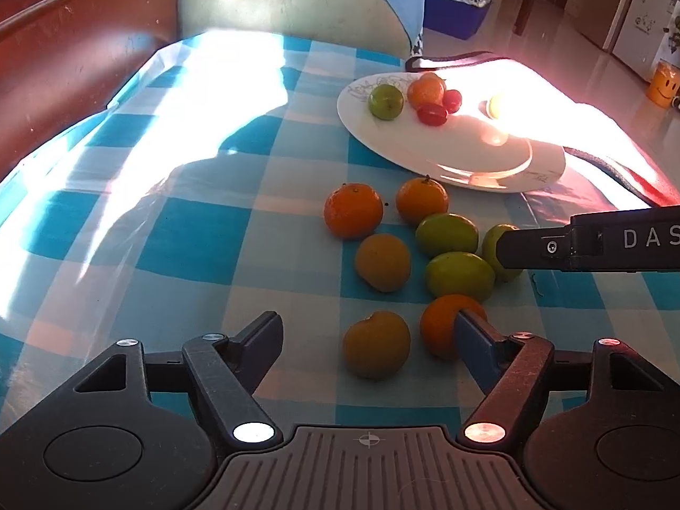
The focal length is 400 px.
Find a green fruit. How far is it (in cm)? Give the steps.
Location: (456, 271)
Endpoints: (425, 273), (494, 278)
Size in the image = √((494 - 425)² + (278 - 273)²) = 69 px
Real size ≈ 3.6 cm
Distance from the camera = focal length × real size / size in the image = 400 × 3.6 / 69 = 20.9 cm
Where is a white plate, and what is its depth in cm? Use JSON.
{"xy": [468, 152], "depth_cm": 30.9}
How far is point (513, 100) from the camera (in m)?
0.39
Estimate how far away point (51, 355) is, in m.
0.14
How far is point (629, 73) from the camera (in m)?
2.19
